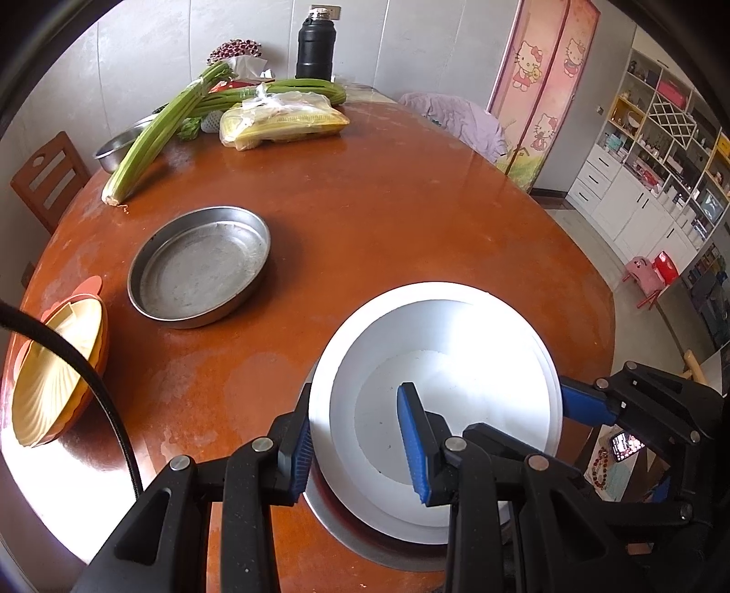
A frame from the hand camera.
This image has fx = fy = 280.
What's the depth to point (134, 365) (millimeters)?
Approximately 164mm.

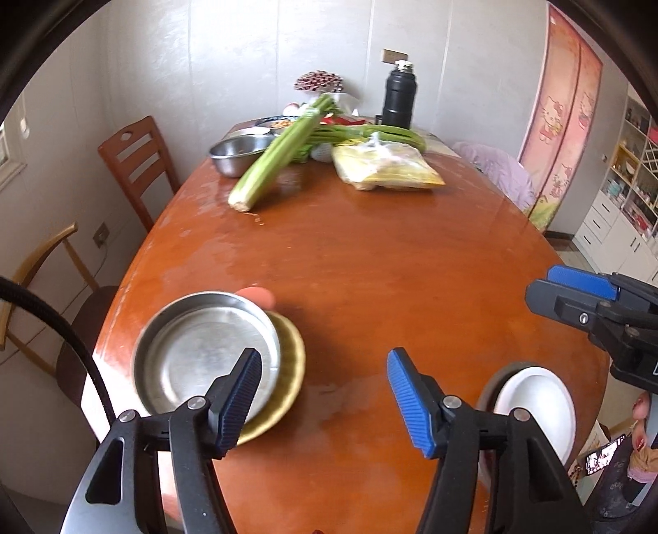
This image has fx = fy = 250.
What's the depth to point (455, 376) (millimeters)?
Approximately 228mm.

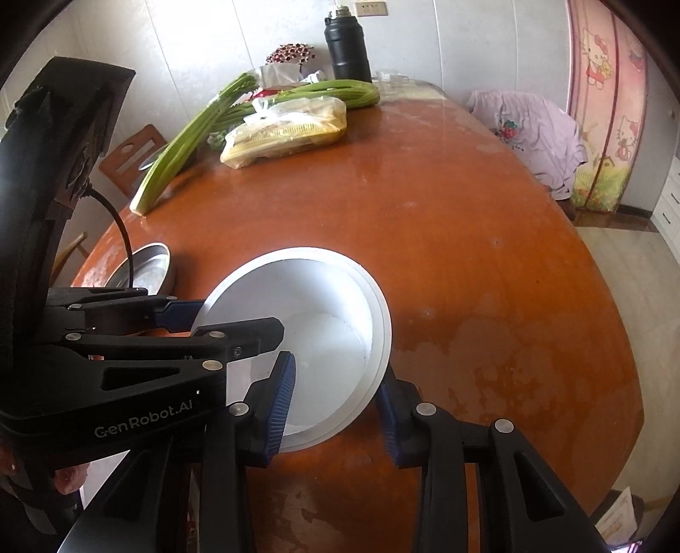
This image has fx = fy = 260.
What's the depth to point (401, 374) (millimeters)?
Approximately 155mm.

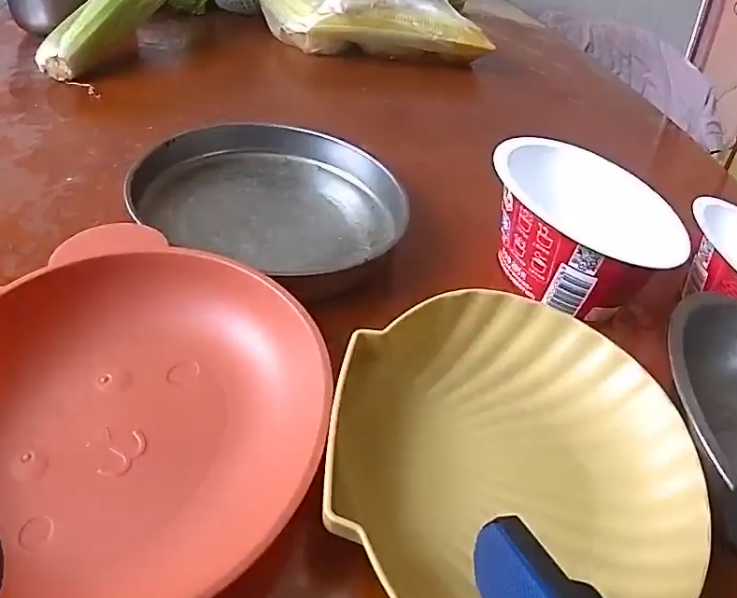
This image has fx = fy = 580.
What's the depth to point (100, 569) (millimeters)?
Approximately 137mm.

